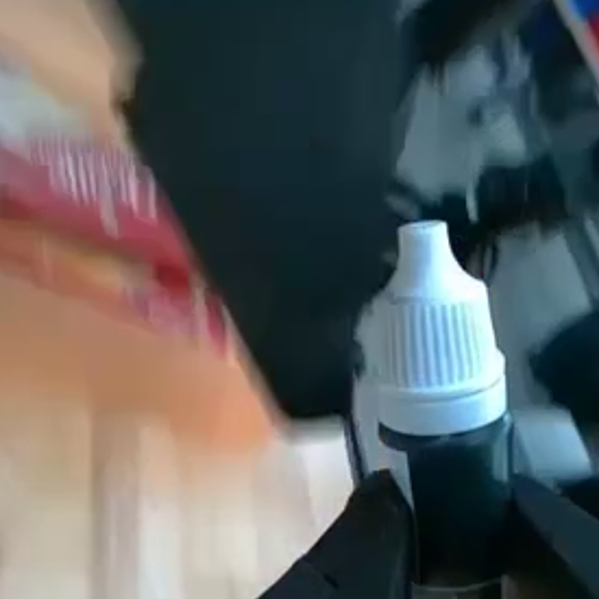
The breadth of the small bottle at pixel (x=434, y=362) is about 1.7 cm.
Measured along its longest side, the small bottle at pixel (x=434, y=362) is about 4.9 cm.
